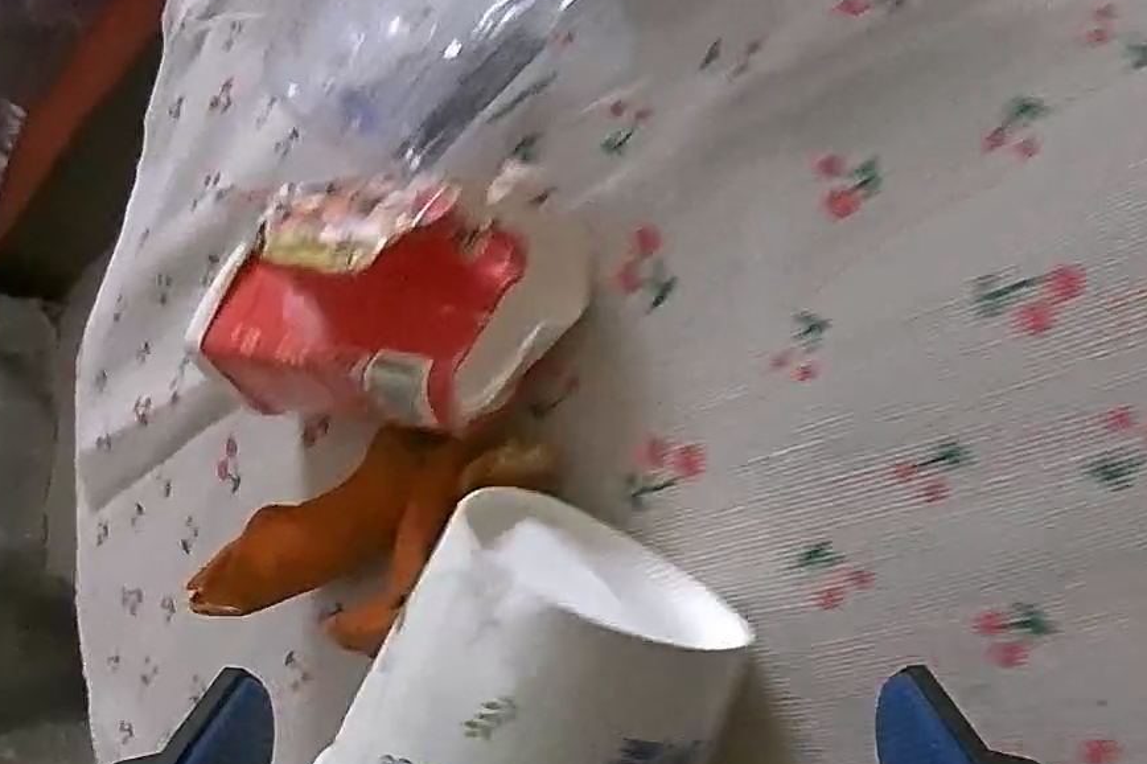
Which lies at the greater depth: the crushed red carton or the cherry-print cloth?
The crushed red carton.
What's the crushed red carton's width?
1.9 inches.
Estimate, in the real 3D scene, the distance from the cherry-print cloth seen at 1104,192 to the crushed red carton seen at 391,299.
5.1 inches.
